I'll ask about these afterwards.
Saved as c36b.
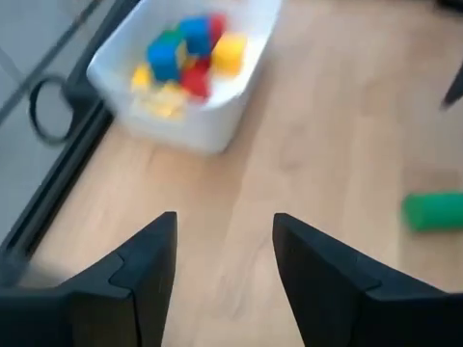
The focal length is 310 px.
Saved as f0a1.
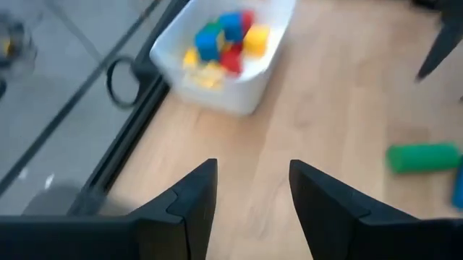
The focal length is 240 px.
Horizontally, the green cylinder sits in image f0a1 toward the right.
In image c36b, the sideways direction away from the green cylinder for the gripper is left.
